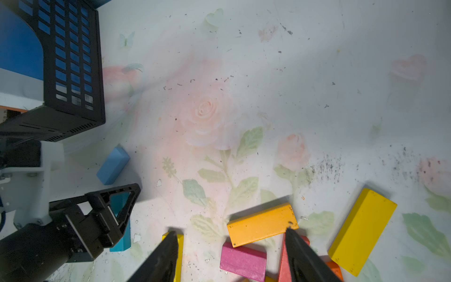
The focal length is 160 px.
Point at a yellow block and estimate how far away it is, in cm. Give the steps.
Position in the image: (373, 209)
Opposite edges: (341, 266), (381, 195)
Apparent span = sqrt((381 - 341)^2 + (266 - 195)^2) = 81 px
True span ≈ 8.9 cm
Distance from the camera = focal length * true span / apparent span = 160 * 8.9 / 81 = 17.6 cm
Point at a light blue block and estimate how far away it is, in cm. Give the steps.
Position in the image: (118, 159)
Opposite edges: (105, 161), (120, 171)
Apparent span = sqrt((120 - 105)^2 + (171 - 161)^2) = 18 px
True span ≈ 3.4 cm
Distance from the camera = focal length * true span / apparent span = 160 * 3.4 / 18 = 30.2 cm
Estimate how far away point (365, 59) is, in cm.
21.6
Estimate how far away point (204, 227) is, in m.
0.240
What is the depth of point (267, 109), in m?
0.239
